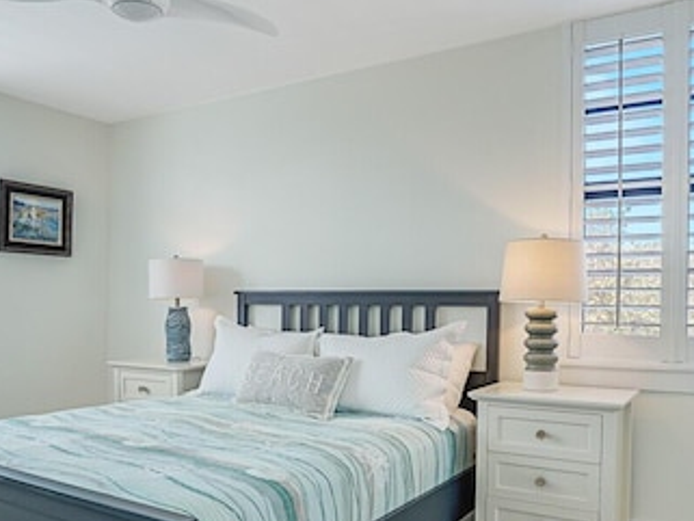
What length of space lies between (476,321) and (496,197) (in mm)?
670

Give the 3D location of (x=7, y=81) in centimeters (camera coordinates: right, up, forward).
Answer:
(-221, 115, 438)

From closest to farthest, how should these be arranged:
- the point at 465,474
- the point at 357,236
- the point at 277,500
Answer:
the point at 277,500 → the point at 465,474 → the point at 357,236

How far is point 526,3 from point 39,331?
12.7 feet

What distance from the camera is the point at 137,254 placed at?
5193 millimetres

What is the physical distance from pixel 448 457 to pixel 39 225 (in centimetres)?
346

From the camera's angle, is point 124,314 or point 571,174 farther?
point 124,314

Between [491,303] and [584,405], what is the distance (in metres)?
0.88

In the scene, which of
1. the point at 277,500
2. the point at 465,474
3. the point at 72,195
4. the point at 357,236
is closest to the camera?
the point at 277,500

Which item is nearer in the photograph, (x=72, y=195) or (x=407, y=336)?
(x=407, y=336)

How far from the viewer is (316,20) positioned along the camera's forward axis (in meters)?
3.49

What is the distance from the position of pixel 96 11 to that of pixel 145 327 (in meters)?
2.49

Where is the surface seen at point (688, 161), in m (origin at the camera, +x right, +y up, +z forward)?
(1.58, 0.45, 3.22)

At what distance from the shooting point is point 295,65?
13.6 ft

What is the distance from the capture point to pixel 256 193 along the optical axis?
4.58 metres

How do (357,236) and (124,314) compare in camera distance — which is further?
(124,314)

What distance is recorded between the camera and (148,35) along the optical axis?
3674mm

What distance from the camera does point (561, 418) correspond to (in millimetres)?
2881

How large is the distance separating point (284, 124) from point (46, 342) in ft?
7.84

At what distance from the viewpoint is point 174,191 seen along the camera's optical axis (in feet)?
16.4

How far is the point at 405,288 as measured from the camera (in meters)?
3.92

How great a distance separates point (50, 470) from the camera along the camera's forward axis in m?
2.04

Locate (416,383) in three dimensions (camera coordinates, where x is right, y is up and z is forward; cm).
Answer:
(32, -59, 314)
